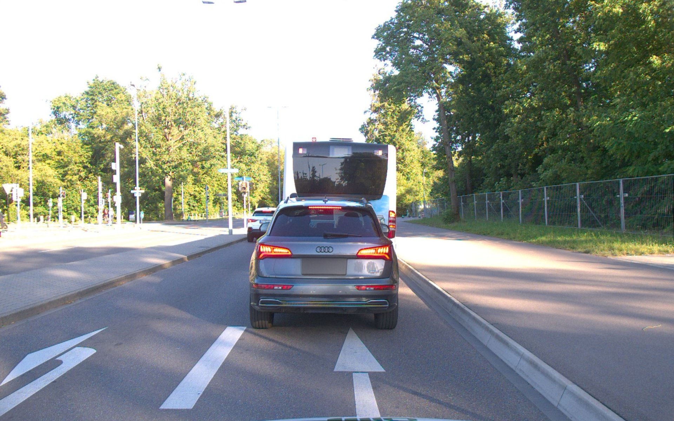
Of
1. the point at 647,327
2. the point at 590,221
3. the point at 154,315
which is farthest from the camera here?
the point at 590,221

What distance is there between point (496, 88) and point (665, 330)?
35.2 metres

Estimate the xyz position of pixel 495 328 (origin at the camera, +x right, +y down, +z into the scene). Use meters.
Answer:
(1.76, 1.34, 6.52)

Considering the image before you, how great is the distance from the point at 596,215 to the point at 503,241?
585 centimetres

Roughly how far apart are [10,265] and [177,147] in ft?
180

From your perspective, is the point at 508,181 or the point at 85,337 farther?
the point at 508,181

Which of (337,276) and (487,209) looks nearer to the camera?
(337,276)

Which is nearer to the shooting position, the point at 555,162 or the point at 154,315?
the point at 154,315

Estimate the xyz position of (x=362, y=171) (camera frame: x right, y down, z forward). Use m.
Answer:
(0.43, -0.74, 12.37)

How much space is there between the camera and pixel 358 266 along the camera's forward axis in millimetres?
6607

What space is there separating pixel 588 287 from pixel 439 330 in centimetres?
331

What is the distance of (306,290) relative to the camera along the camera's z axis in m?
6.44

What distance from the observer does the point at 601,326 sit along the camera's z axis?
636 centimetres

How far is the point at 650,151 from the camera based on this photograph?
65.2 ft

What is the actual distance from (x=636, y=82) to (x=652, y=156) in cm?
304

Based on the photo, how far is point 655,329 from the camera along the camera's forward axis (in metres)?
6.10

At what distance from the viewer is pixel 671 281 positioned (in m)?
9.47

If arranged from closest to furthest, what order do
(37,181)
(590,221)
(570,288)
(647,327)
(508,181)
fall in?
(647,327) < (570,288) < (590,221) < (508,181) < (37,181)

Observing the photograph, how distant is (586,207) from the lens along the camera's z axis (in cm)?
2525

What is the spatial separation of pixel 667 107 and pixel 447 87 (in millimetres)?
20613

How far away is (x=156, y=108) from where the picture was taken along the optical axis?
6792 cm

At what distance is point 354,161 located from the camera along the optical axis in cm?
1233

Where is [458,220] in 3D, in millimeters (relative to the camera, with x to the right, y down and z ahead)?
(7966, 860, 38996)
